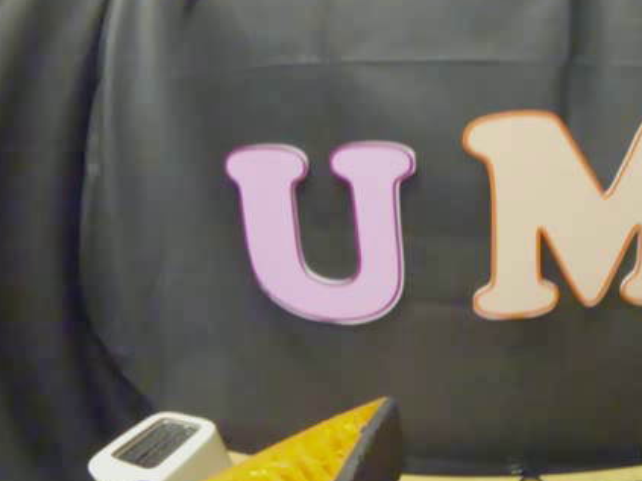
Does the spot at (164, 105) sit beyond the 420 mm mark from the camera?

yes

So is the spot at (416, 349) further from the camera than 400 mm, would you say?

yes

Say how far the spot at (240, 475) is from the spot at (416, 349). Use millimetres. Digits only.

637

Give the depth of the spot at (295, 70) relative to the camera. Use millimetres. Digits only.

709

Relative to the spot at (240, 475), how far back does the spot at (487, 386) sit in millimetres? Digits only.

577

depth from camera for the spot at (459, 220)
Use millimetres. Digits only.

652

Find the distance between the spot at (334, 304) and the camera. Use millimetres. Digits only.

745

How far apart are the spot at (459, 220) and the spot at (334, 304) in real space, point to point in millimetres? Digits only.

237

